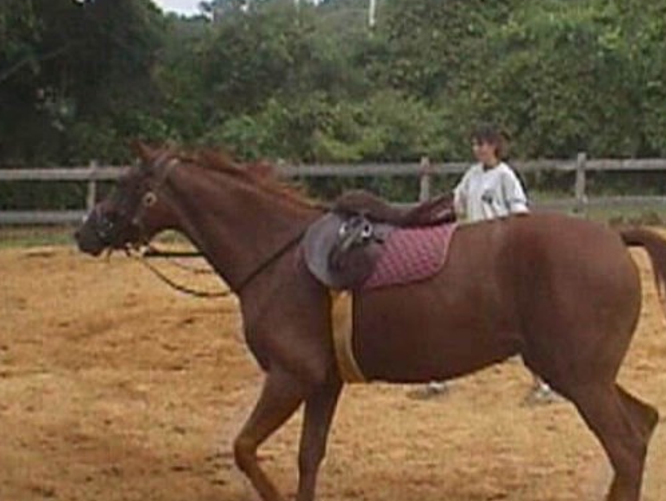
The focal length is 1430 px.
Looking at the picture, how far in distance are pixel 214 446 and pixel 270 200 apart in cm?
200

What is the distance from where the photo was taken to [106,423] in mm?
8909

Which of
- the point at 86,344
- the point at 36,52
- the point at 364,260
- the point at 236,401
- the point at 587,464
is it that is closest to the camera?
the point at 364,260

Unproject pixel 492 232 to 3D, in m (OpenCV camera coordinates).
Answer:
(0.72, -0.08, 6.45)

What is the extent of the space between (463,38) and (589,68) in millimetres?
3976

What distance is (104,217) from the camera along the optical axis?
701 cm

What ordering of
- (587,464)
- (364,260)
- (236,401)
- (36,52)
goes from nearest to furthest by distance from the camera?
(364,260) < (587,464) < (236,401) < (36,52)

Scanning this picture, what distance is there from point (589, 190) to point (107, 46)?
29.1 ft

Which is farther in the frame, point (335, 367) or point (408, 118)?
point (408, 118)

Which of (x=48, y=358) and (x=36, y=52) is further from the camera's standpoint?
(x=36, y=52)

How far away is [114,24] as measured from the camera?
81.4 ft

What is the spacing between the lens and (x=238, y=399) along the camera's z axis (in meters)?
9.66

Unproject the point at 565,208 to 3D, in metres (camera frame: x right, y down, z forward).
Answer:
(3.46, -0.63, 21.27)

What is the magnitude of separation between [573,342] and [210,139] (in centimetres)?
1933

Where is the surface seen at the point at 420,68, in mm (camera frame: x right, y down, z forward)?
(1808, -3739, 29492)

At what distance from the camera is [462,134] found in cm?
2686

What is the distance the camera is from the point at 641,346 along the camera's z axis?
36.7ft

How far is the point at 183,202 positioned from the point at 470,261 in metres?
1.48

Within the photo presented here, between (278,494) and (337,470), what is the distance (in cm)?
136

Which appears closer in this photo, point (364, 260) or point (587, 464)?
point (364, 260)

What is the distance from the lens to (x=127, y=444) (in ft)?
27.5

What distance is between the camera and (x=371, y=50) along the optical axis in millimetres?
30263

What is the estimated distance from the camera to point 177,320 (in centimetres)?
1265
